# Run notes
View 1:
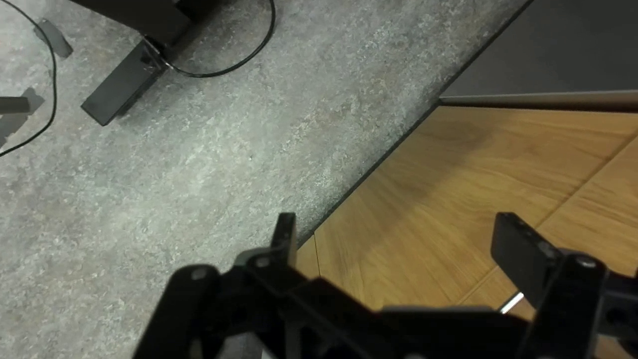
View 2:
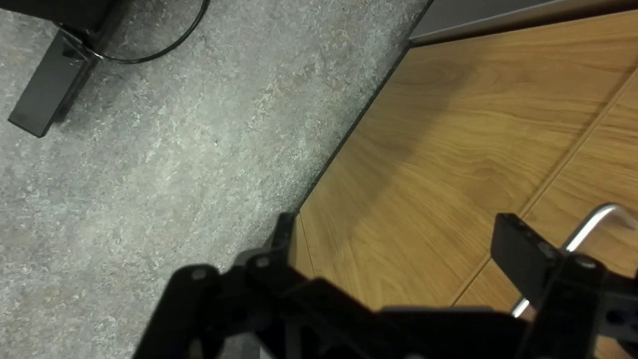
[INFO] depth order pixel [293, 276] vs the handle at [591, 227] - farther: handle at [591, 227]
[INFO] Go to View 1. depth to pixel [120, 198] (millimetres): 1028
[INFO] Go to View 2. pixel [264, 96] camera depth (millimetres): 913
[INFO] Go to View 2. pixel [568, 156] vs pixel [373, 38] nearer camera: pixel [568, 156]
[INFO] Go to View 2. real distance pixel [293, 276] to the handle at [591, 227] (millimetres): 212
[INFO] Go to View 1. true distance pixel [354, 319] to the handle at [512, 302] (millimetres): 296
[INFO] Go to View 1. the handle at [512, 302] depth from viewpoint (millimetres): 320
